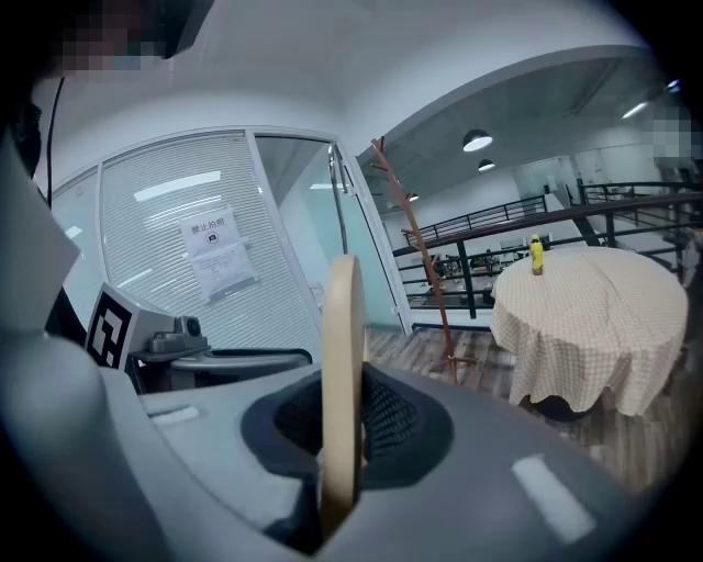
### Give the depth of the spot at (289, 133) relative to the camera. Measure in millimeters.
1154 mm.

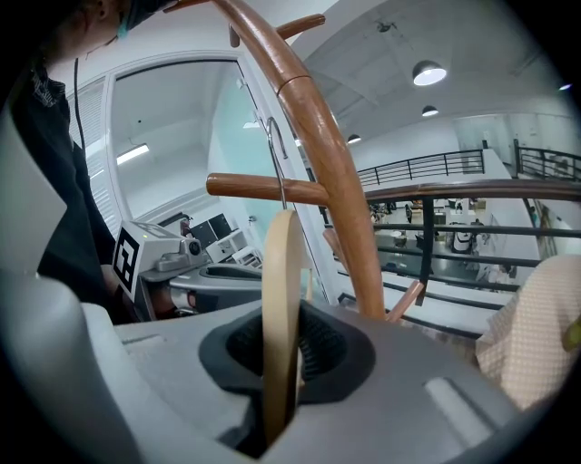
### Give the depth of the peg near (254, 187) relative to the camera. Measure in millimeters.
92 mm.

